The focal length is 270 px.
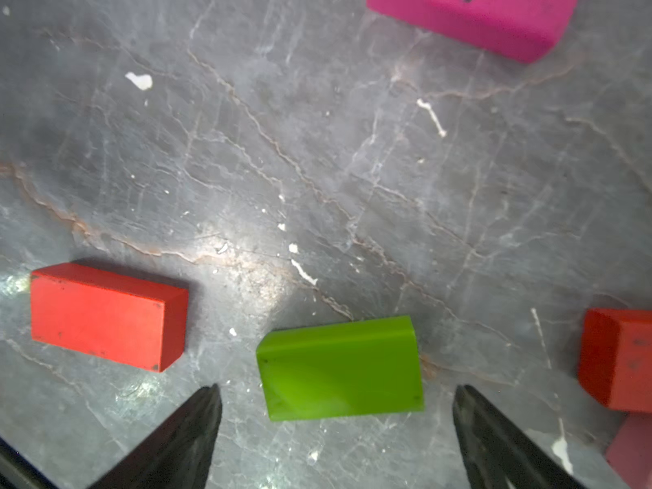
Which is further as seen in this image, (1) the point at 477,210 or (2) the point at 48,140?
(2) the point at 48,140

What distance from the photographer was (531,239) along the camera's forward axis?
9.8 cm

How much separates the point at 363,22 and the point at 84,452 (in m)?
0.225

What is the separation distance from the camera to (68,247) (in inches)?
5.10

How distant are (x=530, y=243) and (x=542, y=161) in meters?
0.027

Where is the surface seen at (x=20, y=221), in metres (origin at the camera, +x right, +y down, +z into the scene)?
(-0.141, -0.010, 0.132)

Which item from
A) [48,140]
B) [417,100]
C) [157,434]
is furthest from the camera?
[48,140]

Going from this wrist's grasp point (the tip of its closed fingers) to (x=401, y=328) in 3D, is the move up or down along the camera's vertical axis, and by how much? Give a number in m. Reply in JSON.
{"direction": "up", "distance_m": 0.022}

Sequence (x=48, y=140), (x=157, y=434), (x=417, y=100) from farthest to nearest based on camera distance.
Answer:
1. (x=48, y=140)
2. (x=417, y=100)
3. (x=157, y=434)

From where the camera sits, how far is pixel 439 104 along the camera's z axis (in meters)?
0.097

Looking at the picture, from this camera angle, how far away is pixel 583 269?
9.6 centimetres

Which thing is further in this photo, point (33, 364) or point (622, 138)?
point (33, 364)

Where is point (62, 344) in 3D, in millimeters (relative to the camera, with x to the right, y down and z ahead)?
(-110, 39, 119)

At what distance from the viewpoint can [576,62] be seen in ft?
0.290

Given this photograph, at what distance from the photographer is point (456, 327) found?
10.6 centimetres

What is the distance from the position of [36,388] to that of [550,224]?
0.244 m

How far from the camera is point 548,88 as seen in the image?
9.1 cm

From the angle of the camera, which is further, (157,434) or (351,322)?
(351,322)

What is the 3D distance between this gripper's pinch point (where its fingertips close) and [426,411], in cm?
4.4

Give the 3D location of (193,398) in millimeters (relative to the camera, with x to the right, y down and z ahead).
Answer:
(-41, 44, 86)

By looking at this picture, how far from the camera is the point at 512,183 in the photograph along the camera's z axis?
9.6cm

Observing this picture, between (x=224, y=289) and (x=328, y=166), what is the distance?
66 millimetres

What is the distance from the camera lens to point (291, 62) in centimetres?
10.3

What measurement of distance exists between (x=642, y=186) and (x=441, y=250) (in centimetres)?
6.9

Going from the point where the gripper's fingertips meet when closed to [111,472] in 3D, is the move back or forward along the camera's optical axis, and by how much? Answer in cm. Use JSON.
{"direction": "back", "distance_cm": 3.3}

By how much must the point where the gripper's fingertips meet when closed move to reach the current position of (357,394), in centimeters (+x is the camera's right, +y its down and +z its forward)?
(0.7, 0.1, 0.5)

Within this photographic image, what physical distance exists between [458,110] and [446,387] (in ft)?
0.328
